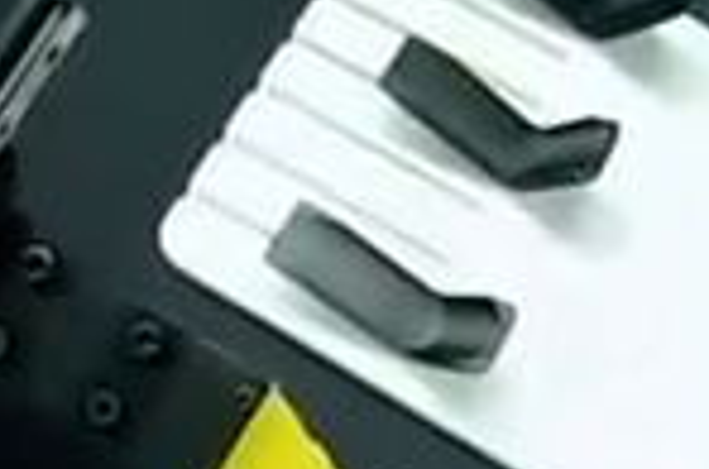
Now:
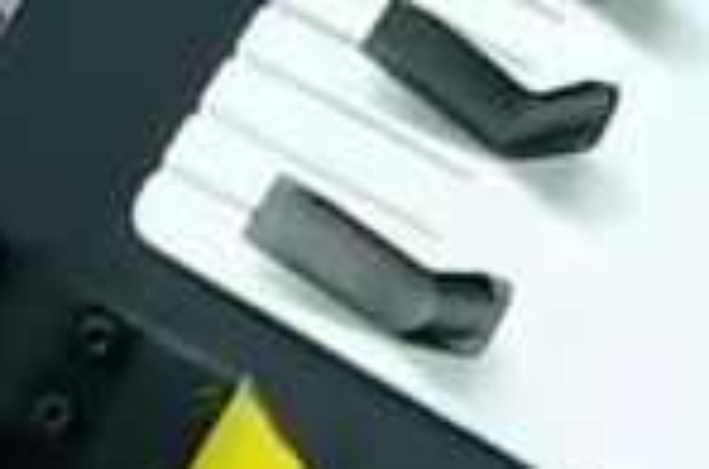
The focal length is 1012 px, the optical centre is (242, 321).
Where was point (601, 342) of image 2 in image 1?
[601, 363]
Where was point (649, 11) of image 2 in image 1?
[649, 52]
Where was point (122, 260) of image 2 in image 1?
[152, 278]
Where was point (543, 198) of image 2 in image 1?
[547, 227]
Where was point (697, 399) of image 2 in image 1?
[690, 418]
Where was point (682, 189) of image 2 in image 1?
[679, 218]
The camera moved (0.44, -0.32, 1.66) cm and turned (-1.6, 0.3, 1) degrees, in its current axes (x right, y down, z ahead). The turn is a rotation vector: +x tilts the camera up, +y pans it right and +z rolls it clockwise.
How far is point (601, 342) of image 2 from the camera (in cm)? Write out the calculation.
Match in image 1: (601, 363)
Lens distortion: too large to triangulate
Depth ~ 26.8 cm
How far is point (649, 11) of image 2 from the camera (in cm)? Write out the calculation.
Match in image 1: (649, 52)
Lens distortion: too large to triangulate
Depth ~ 28.1 cm
